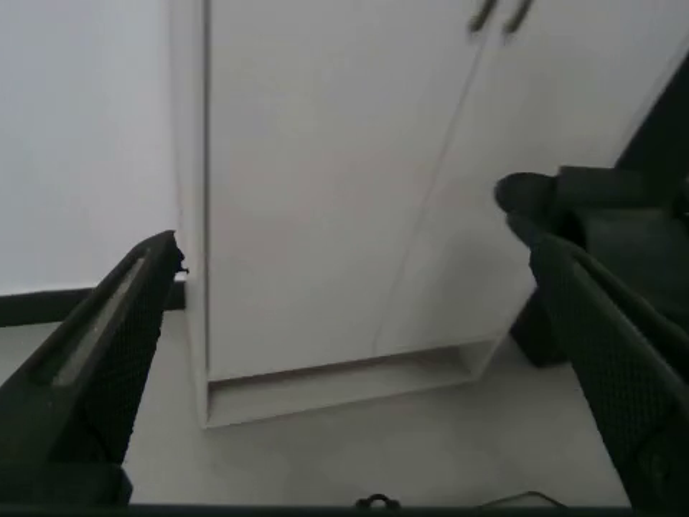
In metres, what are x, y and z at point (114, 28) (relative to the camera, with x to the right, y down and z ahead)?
(-0.216, -0.216, 0.426)

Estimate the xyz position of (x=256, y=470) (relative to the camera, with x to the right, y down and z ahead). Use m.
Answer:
(-0.097, 0.231, 0.501)

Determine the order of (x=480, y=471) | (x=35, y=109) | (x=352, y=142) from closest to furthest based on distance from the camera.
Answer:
(x=352, y=142) < (x=35, y=109) < (x=480, y=471)

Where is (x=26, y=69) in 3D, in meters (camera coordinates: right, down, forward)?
(-0.303, -0.180, 0.428)

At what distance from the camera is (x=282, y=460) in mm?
515

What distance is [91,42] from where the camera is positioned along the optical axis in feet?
1.404

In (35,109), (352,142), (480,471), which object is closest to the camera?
(352,142)

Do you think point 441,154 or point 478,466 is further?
point 478,466

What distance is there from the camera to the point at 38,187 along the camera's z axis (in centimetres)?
49.1

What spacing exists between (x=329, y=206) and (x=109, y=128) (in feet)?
0.851

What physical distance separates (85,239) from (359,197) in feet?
1.150

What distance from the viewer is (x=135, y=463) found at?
48.5cm

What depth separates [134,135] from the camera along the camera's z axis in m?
0.482

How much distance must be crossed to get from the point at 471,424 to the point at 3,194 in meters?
0.607

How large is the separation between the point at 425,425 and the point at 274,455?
188 millimetres

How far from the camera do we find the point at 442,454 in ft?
1.819

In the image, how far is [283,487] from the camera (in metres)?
0.493

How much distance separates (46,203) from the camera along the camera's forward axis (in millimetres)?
503

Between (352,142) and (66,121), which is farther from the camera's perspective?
(66,121)

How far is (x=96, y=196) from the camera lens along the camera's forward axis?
510 mm

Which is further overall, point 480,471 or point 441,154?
point 480,471

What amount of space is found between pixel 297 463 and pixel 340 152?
0.348 meters

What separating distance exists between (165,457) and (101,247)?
25.5 cm
